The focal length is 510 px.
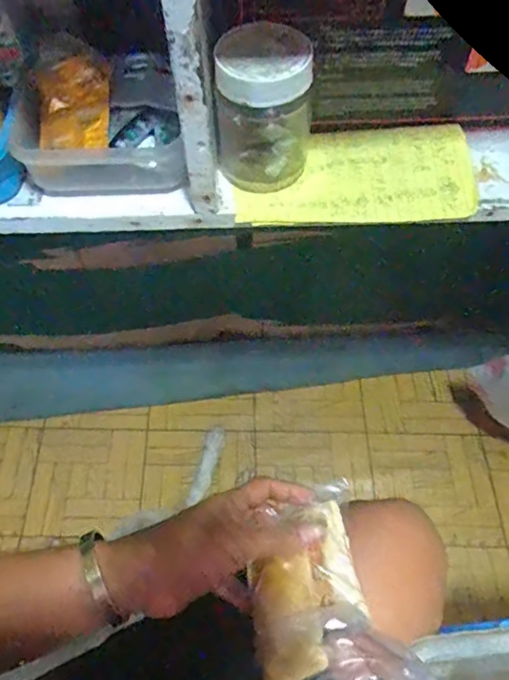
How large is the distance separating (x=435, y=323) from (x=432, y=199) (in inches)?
26.94

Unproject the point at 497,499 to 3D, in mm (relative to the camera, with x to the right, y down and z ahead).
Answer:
(439, 288, 927)

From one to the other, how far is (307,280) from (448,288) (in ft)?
0.94

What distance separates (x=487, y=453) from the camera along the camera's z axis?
3.161 feet

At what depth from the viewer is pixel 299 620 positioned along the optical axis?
306 millimetres

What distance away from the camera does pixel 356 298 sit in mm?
1074

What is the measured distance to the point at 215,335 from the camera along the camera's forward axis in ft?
3.59

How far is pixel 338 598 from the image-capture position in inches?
13.14

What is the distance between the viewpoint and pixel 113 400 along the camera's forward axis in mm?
1136

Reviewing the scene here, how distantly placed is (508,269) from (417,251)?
0.17m

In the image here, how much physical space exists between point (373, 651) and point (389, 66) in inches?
16.29

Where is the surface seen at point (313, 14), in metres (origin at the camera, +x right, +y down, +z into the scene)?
(0.043, -0.238, 0.375)

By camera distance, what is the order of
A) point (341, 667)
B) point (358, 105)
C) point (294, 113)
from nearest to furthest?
point (341, 667) → point (294, 113) → point (358, 105)

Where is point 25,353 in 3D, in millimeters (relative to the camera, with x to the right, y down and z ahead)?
(-474, 28, 1057)

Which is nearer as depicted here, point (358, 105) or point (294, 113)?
point (294, 113)

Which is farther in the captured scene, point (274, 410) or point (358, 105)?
point (274, 410)

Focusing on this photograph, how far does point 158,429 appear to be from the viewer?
1016 millimetres

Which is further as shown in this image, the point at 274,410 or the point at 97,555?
the point at 274,410

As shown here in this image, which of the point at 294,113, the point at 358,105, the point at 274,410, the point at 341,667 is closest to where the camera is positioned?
the point at 341,667

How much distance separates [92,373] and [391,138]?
2.767ft

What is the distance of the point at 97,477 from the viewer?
96.3 cm

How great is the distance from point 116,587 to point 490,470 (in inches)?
32.71

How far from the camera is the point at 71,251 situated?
0.85m
